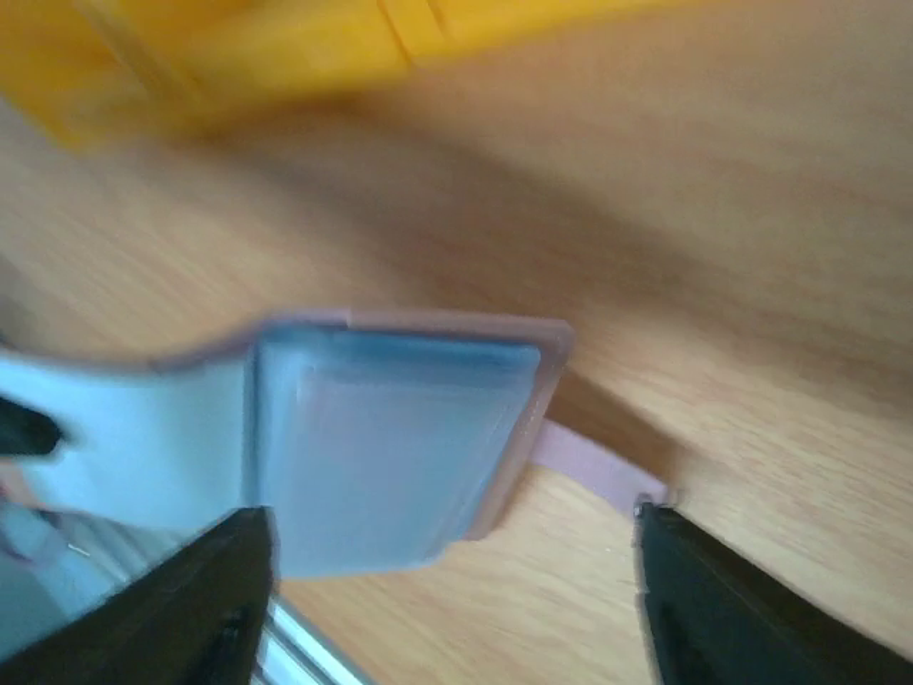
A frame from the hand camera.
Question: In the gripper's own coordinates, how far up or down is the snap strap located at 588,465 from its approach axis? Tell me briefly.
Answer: You'd move 4.8 cm down.

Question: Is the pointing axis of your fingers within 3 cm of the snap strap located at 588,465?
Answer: no

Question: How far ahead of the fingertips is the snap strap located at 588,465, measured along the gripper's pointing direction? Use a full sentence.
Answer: The snap strap located at 588,465 lies ahead of the gripper tips, along the gripper axis, by 7.9 cm.

